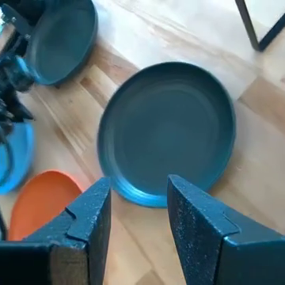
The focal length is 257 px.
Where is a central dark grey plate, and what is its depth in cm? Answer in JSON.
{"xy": [167, 132], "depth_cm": 35.4}
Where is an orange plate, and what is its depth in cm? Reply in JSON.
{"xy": [40, 197], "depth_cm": 46.1}
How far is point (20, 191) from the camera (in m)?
0.517
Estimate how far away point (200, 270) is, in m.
0.072
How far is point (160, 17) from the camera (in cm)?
41.0
